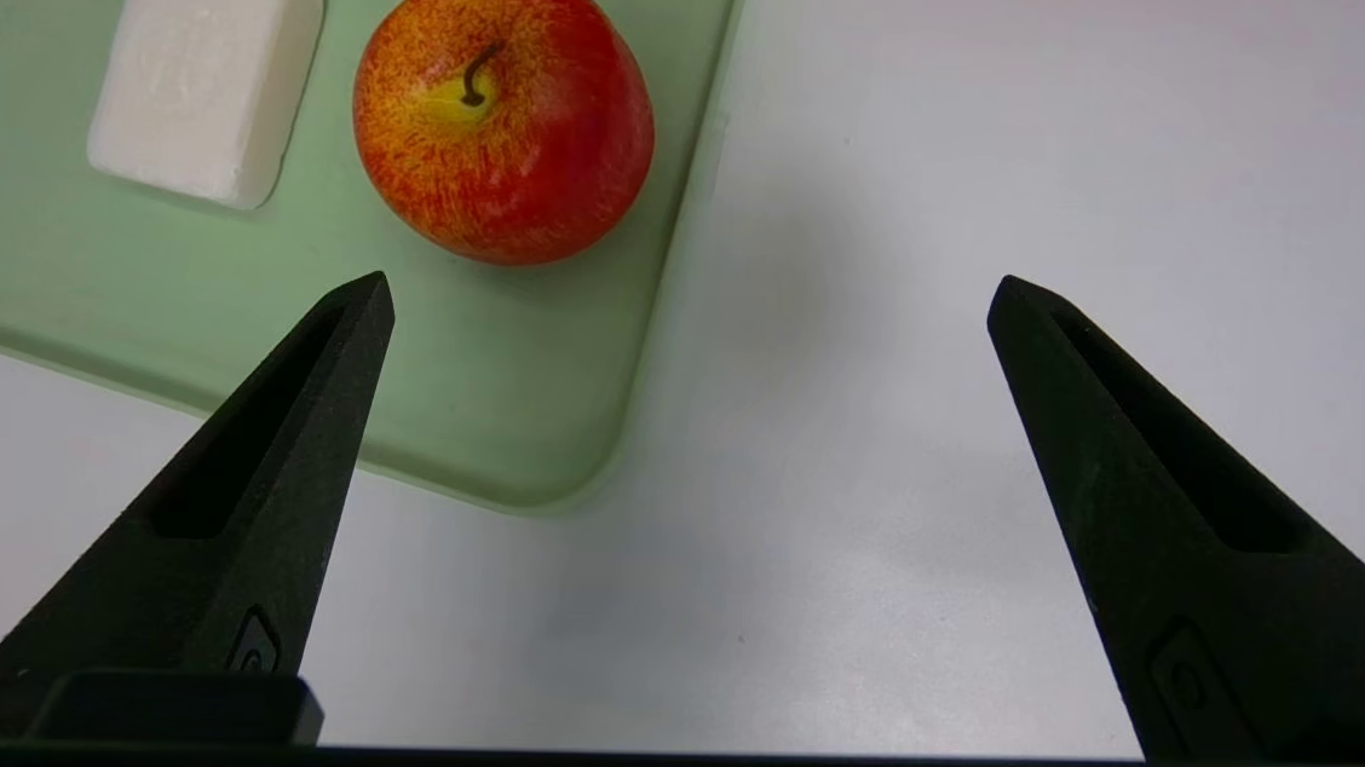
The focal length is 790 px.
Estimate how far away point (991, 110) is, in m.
0.240
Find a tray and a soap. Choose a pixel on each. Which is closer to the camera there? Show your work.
Tray: pixel (137, 287), depth ≈ 28.6 cm
Soap: pixel (223, 3), depth ≈ 25.8 cm
Compare the depths: 25.8 < 28.6
Closer to the camera: soap
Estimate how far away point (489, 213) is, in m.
0.196
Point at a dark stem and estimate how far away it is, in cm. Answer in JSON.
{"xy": [471, 93], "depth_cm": 20.0}
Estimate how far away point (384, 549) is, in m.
0.262
